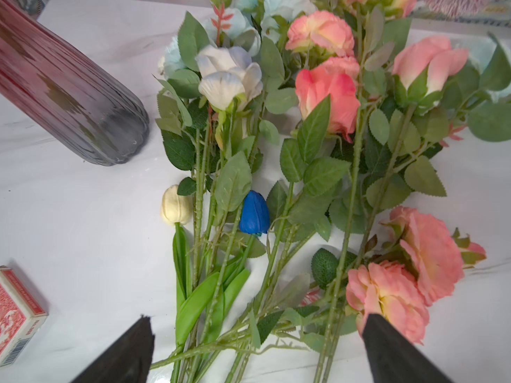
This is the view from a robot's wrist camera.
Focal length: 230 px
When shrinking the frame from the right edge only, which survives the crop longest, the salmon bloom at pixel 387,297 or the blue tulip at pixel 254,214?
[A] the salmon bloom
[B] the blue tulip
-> B
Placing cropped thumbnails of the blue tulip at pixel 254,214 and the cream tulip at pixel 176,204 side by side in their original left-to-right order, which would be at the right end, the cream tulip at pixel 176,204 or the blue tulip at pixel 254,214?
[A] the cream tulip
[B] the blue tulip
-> B
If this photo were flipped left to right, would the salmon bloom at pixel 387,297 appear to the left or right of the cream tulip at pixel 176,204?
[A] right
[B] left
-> B
